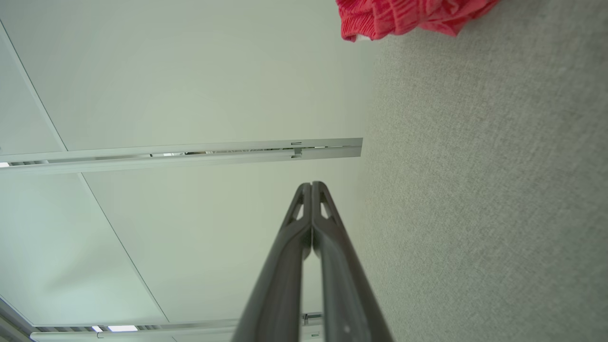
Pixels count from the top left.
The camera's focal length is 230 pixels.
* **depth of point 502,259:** 5.6 inches
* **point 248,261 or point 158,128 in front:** point 158,128
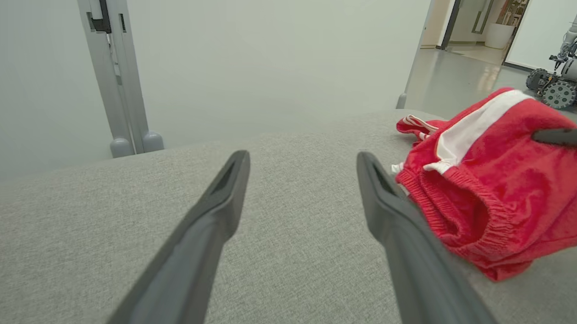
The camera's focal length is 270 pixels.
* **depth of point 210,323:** 6.9 inches
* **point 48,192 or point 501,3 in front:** point 48,192
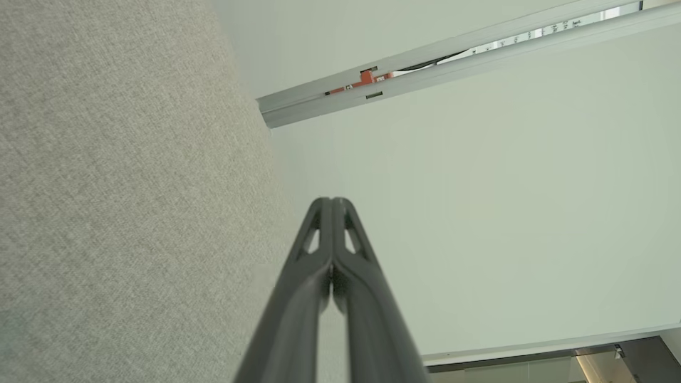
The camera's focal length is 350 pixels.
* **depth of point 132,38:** 8.3 inches
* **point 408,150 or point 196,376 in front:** point 196,376
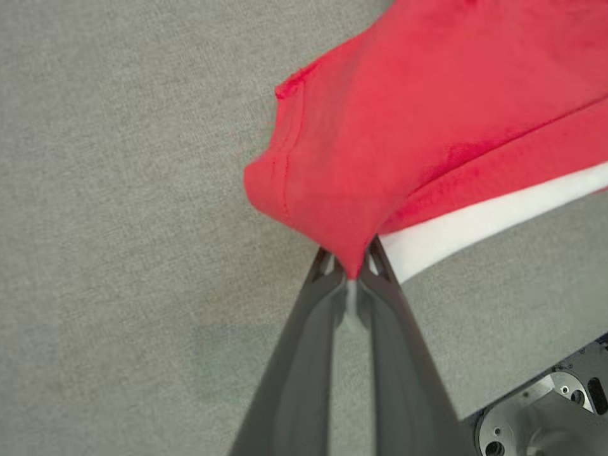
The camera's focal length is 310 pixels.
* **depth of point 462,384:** 7.8 inches
